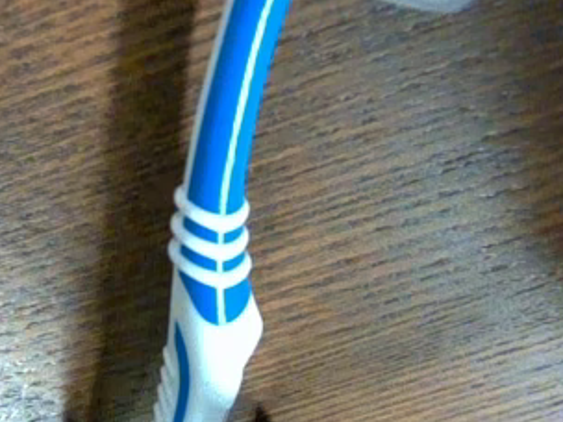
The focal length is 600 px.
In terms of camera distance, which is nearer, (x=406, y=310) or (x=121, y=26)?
(x=121, y=26)

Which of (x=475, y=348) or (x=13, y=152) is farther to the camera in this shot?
(x=475, y=348)

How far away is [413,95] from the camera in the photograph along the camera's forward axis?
0.240 ft

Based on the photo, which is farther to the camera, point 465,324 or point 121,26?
point 465,324

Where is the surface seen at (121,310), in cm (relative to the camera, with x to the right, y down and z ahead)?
(-2.2, 1.4, 8.0)

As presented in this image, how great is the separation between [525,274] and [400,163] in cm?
2.6

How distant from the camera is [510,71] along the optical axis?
0.074m

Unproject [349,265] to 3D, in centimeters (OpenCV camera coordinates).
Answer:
(0.9, 0.7, 8.3)

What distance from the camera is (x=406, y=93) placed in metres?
0.073

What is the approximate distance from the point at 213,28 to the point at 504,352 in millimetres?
64

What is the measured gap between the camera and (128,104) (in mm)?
68

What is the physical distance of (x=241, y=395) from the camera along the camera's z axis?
0.091 m

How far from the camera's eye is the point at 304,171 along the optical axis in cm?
7.5

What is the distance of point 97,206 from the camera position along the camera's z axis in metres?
0.073

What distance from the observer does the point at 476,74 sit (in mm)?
73

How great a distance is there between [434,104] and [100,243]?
4.4 centimetres

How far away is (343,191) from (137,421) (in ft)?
0.157

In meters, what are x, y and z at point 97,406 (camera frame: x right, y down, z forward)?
(-0.028, 0.030, 0.087)

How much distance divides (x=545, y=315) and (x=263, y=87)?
0.176 ft

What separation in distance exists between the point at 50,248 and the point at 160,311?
0.017m

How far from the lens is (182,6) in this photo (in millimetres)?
64
